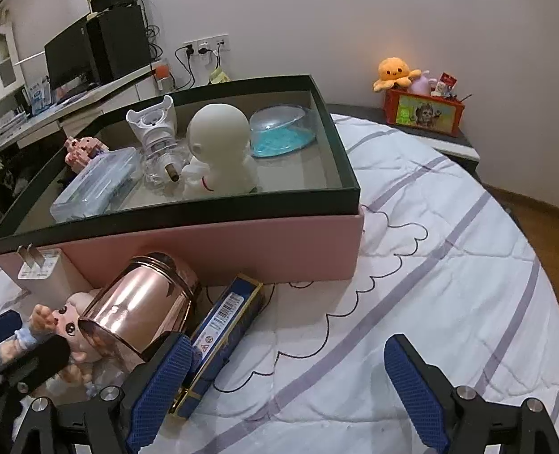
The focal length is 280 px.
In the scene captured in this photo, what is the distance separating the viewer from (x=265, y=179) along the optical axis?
21.8 cm

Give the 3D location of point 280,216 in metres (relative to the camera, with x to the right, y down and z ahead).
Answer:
(0.001, -0.004, 0.119)

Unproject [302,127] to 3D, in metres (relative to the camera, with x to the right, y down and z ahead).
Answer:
(0.022, -0.099, 0.261)

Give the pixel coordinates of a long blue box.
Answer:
(221, 329)

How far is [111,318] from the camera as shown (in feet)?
0.311

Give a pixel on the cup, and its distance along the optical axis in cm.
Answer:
(141, 307), 10.3 cm

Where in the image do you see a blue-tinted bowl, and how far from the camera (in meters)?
[282, 132], 0.256 meters

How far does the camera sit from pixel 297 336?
12.5 centimetres

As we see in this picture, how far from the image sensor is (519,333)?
10.4 centimetres

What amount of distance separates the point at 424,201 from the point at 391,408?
0.495 ft

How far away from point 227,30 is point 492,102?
1.313 m

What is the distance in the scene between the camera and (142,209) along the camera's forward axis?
116 millimetres

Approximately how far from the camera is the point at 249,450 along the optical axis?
0.086m

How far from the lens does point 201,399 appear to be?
105 mm

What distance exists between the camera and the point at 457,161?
903mm

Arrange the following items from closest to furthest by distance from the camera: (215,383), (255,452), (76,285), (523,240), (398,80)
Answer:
(255,452) < (215,383) < (76,285) < (523,240) < (398,80)

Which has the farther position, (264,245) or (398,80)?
(398,80)

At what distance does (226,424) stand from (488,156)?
5.367ft

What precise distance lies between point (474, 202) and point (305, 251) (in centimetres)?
16.1

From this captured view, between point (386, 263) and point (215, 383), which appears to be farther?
point (386, 263)
